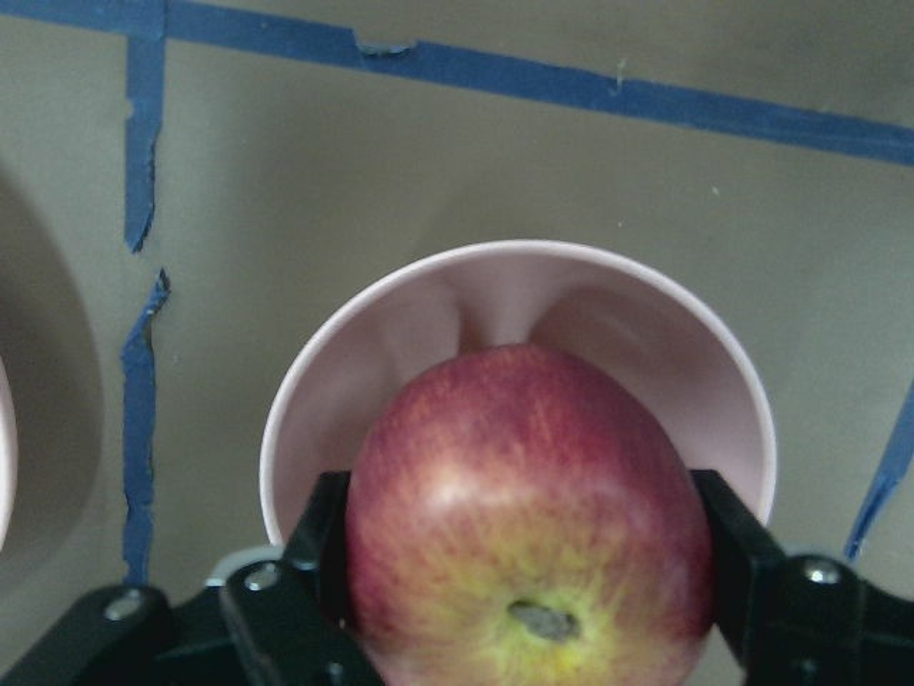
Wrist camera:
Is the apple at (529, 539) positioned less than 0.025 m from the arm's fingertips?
no
